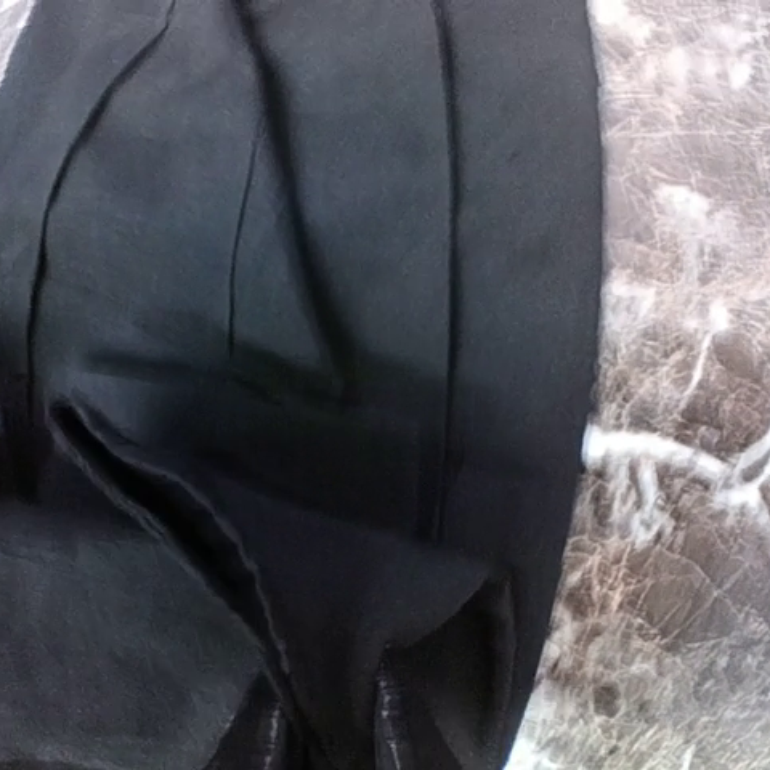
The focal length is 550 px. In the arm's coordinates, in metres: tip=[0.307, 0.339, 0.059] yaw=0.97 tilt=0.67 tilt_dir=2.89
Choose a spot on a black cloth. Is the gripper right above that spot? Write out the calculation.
Black cloth: pixel (207, 493)
Going straight down, the gripper lands at: (332, 664)
Offset right in the picture ~ -0.036 m
Offset up in the picture ~ 0.031 m
Picture right, in the arm's axes = (cos(yaw), sin(yaw)) = (cos(0.97), sin(0.97)) = (0.565, 0.825)
Picture up, in the arm's axes = (-sin(yaw), cos(yaw)) = (-0.825, 0.565)
Move = offset right * picture right + offset up * picture up = -0.036 * (0.565, 0.825) + 0.031 * (-0.825, 0.565) = (-0.046, -0.012) m
Goal = tip + move = (0.307, 0.339) + (-0.046, -0.012) = (0.261, 0.327) m
Distance to move = sqrt((-0.046)**2 + (-0.012)**2) = 0.048 m
Lined up (within 0.02 m)? 0.048 >= 0.02, so no
